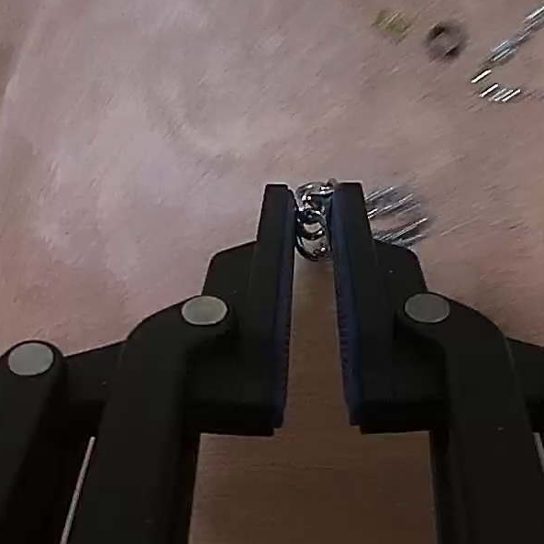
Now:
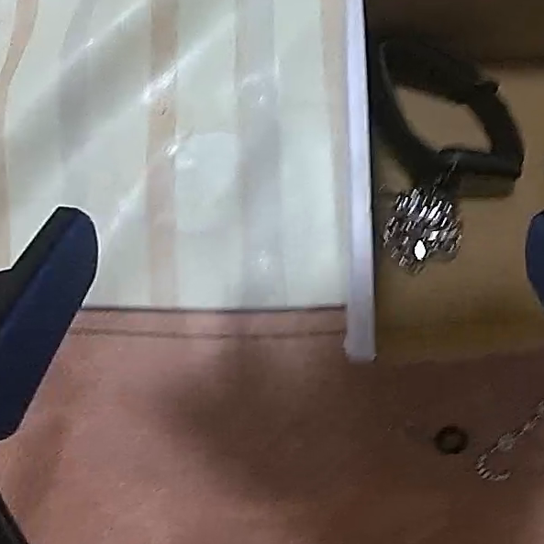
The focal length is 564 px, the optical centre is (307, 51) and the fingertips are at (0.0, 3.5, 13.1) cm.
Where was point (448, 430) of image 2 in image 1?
[440, 30]
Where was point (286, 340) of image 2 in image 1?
out of view
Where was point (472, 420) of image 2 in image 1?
[465, 21]
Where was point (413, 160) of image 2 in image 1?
out of view
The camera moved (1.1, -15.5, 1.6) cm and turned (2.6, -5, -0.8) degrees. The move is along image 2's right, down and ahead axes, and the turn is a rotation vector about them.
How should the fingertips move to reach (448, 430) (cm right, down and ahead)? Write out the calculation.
Same point in image 1: (440, 30)
Lens distortion: too large to triangulate
Depth ≈ 19.0 cm
Right of the camera ≈ 5.8 cm
Down from the camera ≈ 15.7 cm
Offset = (right, down, depth) - fingertips = (5.8, 15.7, 19.0) - (0.0, 3.5, 13.1) = (5.8, 12.2, 5.9) cm
Between the fingers? no
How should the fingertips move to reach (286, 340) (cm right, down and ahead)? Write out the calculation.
Same point in image 1: out of view, so can't triangulate
Depth ≈ 20.7 cm
Right of the camera ≈ -0.9 cm
Down from the camera ≈ 11.7 cm
Offset = (right, down, depth) - fingertips = (-0.9, 11.7, 20.7) - (0.0, 3.5, 13.1) = (-0.9, 8.2, 7.6) cm
Between the fingers? no
